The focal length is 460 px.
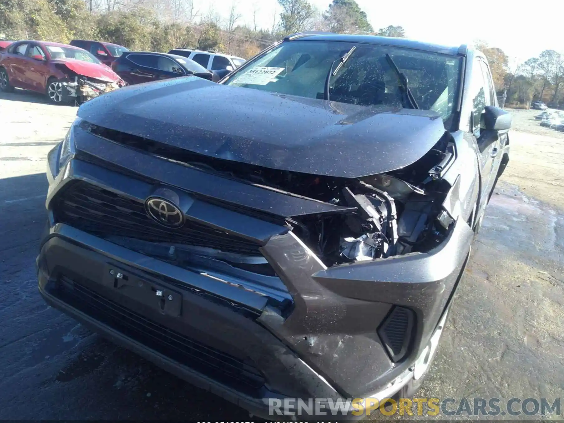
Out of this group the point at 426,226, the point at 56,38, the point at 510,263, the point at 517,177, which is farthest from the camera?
the point at 56,38

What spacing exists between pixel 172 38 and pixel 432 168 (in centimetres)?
3225

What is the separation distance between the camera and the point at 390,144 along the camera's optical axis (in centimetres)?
211

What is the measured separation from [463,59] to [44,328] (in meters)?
3.46

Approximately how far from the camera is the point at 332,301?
5.60 ft

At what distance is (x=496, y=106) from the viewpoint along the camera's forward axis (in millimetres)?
4396

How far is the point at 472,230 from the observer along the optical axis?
2.29 metres

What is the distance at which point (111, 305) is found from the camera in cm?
215

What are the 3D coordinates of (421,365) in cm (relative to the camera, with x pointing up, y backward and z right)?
(-70, -210, 63)

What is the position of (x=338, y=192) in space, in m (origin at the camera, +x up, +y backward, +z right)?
(0.09, -2.04, 0.25)

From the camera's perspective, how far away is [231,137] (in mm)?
2050

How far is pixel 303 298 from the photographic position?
168 cm

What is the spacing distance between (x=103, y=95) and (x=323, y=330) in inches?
71.5

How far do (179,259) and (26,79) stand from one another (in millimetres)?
13199

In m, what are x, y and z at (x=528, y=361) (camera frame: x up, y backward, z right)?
(-1.03, -3.18, 1.70)

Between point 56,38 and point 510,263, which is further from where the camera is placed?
point 56,38

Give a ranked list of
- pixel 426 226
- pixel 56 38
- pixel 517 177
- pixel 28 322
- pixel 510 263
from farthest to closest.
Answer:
pixel 56 38
pixel 517 177
pixel 510 263
pixel 28 322
pixel 426 226

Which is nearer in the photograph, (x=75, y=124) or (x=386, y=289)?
(x=386, y=289)

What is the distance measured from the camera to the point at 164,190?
6.12 feet

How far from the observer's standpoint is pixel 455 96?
3149mm

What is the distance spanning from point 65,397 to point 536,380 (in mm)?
2814

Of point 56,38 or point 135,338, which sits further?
point 56,38

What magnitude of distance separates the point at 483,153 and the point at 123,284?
2726 mm
